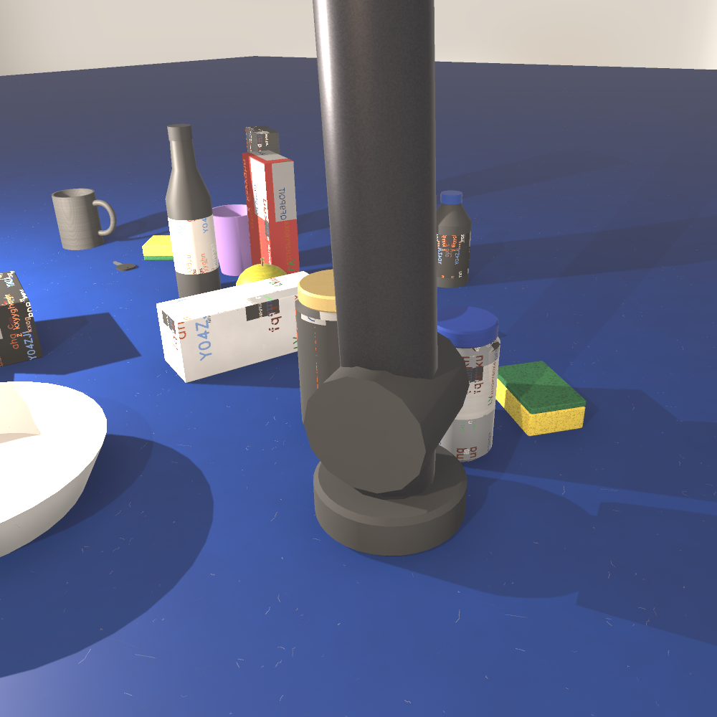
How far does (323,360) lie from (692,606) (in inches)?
13.16

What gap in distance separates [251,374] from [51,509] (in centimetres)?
28.8

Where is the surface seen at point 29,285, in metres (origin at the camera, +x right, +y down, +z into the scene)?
(-0.493, -0.110, 1.044)

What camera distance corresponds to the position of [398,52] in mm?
387

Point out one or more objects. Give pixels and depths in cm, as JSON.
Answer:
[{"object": "box", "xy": [230, 327], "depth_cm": 76.1}]

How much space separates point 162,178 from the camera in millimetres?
1712

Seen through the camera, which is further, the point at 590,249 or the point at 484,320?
the point at 590,249

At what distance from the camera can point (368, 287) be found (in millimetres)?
444

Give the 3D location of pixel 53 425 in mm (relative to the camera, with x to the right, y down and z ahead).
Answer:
(-288, 63, 657)

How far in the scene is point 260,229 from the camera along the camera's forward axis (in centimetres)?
94.8

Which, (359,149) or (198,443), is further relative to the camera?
(198,443)

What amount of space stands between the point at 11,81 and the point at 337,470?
4.824m

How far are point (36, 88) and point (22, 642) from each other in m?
4.190

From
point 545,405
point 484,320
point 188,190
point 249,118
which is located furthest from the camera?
point 249,118

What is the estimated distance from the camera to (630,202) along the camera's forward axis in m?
1.422

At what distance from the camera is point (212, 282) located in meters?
0.972

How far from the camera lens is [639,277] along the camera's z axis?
1.027 metres

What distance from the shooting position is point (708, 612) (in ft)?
1.507
